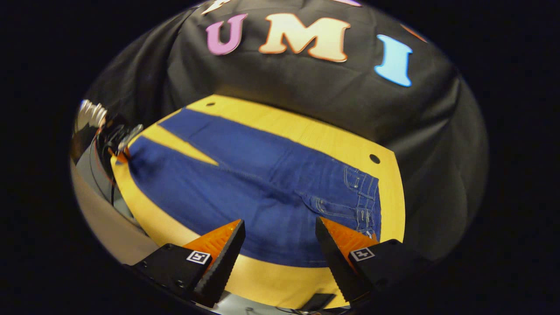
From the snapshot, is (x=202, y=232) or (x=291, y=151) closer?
(x=202, y=232)

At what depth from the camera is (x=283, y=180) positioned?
343 millimetres

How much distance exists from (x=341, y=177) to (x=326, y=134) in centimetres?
26.7

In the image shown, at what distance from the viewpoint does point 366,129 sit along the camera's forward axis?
564mm

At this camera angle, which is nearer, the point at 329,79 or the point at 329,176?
the point at 329,176

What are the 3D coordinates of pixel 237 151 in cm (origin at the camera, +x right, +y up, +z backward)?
(-12.4, 3.5, -41.4)

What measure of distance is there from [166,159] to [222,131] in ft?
0.760

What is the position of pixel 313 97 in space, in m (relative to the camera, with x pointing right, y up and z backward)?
(0.156, 0.323, -0.554)

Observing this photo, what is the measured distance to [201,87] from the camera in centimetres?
68.8

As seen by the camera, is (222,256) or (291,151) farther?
(291,151)

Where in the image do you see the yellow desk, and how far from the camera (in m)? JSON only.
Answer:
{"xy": [306, 131], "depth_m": 0.560}

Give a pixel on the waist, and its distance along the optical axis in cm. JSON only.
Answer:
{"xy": [363, 199], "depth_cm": 30.1}

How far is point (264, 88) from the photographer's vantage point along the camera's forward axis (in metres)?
0.607

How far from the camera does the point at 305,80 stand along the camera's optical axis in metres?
0.510

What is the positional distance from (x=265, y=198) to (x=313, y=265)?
19.6cm

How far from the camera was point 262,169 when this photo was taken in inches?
14.52

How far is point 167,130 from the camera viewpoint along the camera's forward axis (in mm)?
441

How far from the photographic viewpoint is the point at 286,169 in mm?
377

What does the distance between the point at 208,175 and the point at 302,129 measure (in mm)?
411
